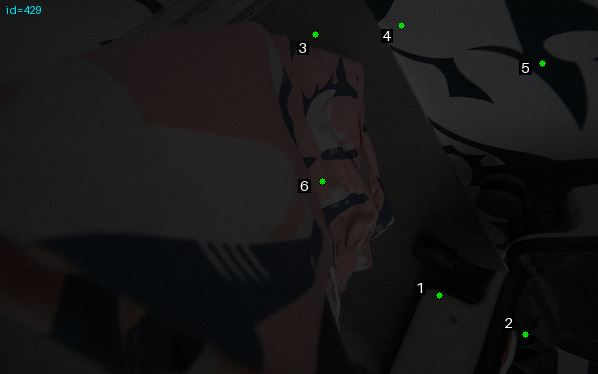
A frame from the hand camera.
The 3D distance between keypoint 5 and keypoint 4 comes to 186 millimeters.
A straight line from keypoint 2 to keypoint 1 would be 278 millimeters long.
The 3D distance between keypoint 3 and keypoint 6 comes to 182 millimeters.
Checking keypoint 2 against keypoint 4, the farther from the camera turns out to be keypoint 2.
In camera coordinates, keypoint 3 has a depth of 265 millimeters.
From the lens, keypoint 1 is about 319 millimeters away.
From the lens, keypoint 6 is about 212 millimeters away.
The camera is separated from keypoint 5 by 269 millimeters.
